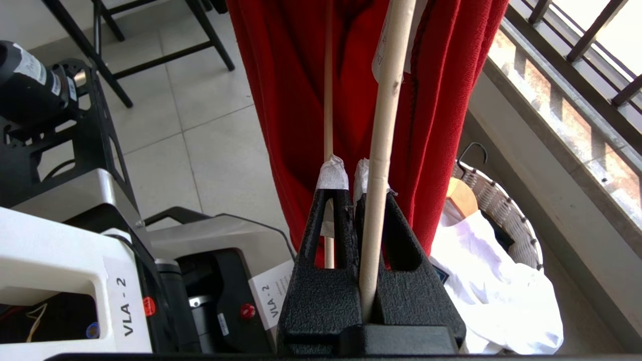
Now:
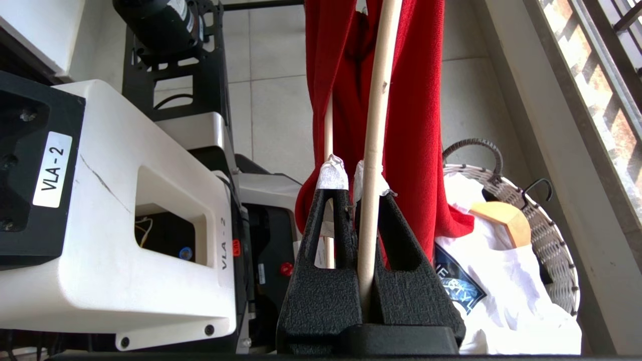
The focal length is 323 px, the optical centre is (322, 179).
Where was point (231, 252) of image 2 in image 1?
[142, 313]
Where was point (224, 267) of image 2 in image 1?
[128, 333]
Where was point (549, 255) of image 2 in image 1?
[503, 216]
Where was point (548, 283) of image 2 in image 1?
[510, 244]
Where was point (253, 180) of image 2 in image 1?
[195, 229]
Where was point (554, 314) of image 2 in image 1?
[520, 274]
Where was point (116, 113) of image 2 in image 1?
out of view
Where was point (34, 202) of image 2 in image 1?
out of view
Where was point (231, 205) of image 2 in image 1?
[136, 262]
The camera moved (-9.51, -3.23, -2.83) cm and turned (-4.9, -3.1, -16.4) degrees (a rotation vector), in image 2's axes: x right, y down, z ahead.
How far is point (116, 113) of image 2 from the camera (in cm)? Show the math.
In image 1: out of view, so can't triangulate
Depth ≈ 21.5 cm
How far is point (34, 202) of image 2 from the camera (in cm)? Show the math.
In image 1: out of view, so can't triangulate
Depth ≈ 15.4 cm
